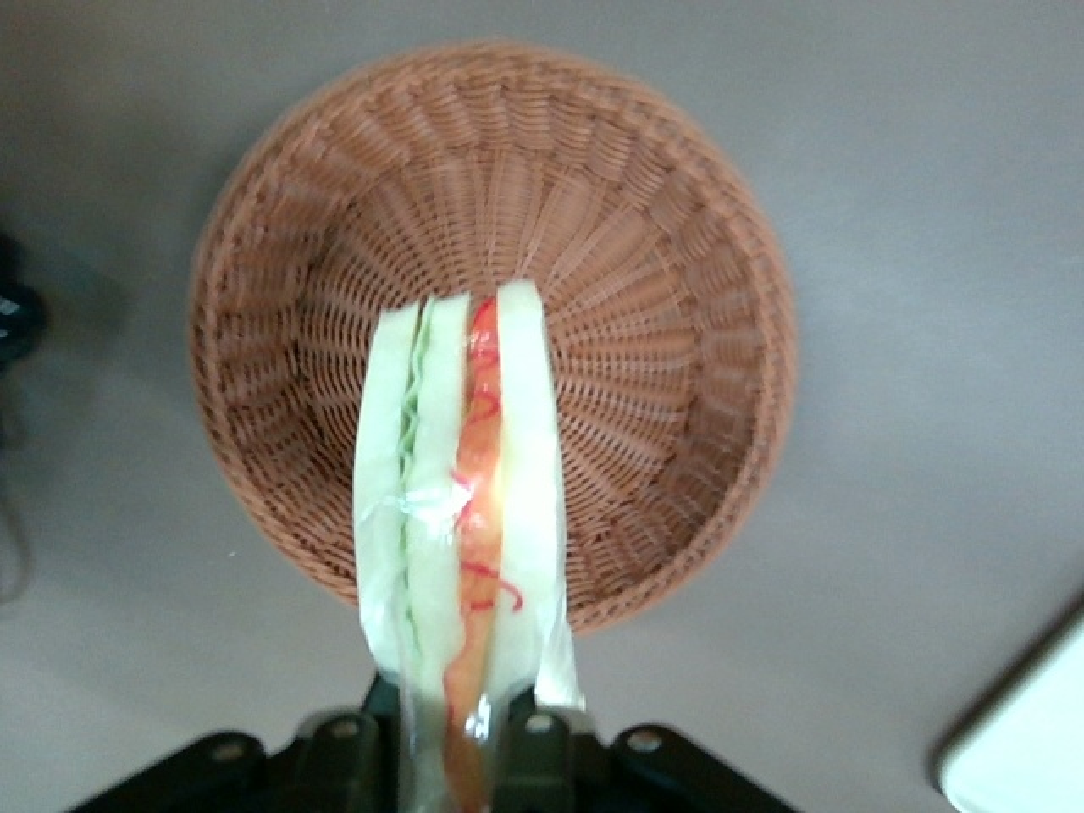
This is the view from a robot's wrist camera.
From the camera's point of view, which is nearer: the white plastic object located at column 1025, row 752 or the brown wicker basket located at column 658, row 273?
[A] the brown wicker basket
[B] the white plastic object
A
